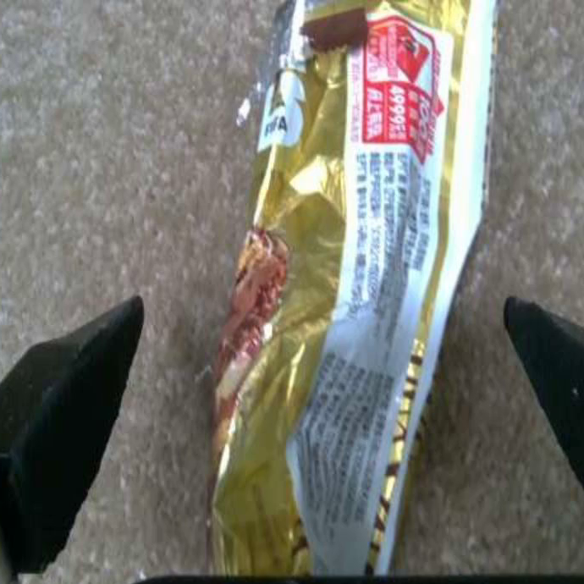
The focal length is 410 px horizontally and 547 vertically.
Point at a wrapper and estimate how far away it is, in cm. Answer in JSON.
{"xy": [354, 278], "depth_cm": 10.7}
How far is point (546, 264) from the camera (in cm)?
13.6
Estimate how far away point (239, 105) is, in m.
0.153
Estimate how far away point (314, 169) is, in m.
0.115
